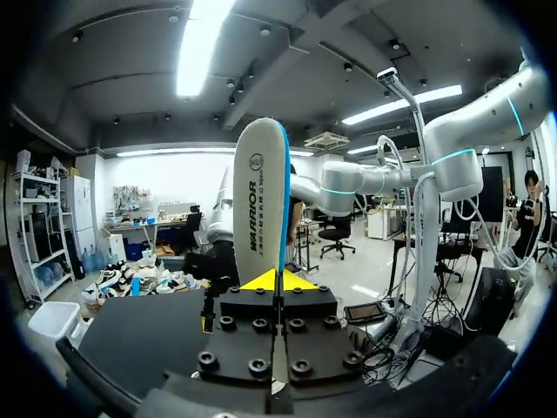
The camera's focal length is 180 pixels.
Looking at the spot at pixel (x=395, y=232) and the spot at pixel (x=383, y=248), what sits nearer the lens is the spot at pixel (x=383, y=248).
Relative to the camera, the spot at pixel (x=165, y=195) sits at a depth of 4.12m.
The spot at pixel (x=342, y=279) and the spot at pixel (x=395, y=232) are 2.87m apart.
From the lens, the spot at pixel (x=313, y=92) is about 3.58m away.
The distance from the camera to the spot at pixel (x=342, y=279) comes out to 2.20m.
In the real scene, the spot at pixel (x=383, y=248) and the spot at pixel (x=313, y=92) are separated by 3.66m, point to point.
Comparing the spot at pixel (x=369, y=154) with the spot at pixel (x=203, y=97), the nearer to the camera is the spot at pixel (x=203, y=97).
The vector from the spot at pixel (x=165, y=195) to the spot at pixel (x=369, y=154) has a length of 6.62m.
